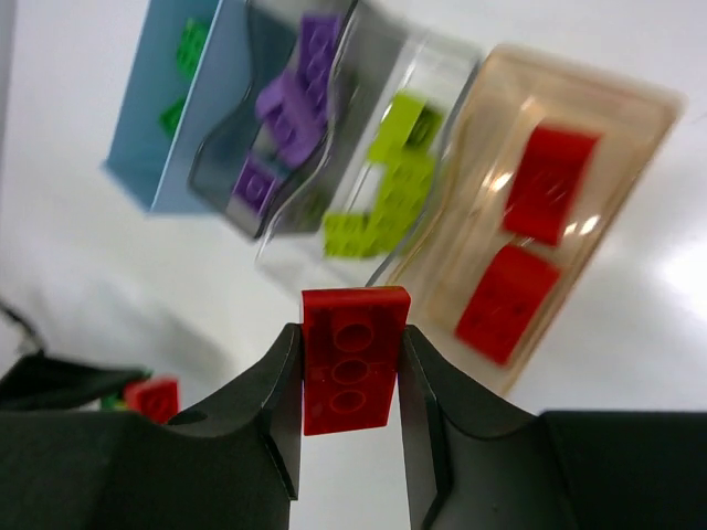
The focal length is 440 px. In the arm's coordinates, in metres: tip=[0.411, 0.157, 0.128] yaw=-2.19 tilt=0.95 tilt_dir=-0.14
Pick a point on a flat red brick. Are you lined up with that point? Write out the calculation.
Flat red brick: at (351, 359)
Going straight down, the gripper lands at: (353, 333)
Offset right in the picture ≈ 0.005 m
Offset up in the picture ≈ -0.007 m
Picture right, in the arm's axes = (cos(yaw), sin(yaw)) = (cos(-2.19), sin(-2.19)) = (-0.580, -0.814)
Picture up, in the arm's axes = (-sin(yaw), cos(yaw)) = (0.814, -0.580)
Move = offset right · picture right + offset up · picture up = 0.005 · (-0.580, -0.814) + (-0.007) · (0.814, -0.580) = (-0.009, 0.000) m
New position = tip + move = (0.411, 0.157) + (-0.009, 0.000) = (0.402, 0.157) m
Distance to move = √((-0.009)² + 0.000²) = 0.009 m
Lined up (within 0.02 m)? 0.009 < 0.02, so yes
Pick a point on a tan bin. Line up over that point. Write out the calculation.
Tan bin: at (624, 105)
Going straight down, the gripper lands at: (353, 333)
Offset right in the picture ≈ 0.075 m
Offset up in the picture ≈ 0.103 m
Picture right, in the arm's axes = (cos(yaw), sin(yaw)) = (cos(-2.19), sin(-2.19)) = (-0.580, -0.814)
Picture up, in the arm's axes = (-sin(yaw), cos(yaw)) = (0.814, -0.580)
Move = offset right · picture right + offset up · picture up = 0.075 · (-0.580, -0.814) + 0.103 · (0.814, -0.580) = (0.040, -0.121) m
New position = tip + move = (0.411, 0.157) + (0.040, -0.121) = (0.451, 0.036) m
Distance to move = √(0.040² + (-0.121)²) = 0.127 m
Already lined up (within 0.02 m)? 0.127 ≥ 0.02, so no
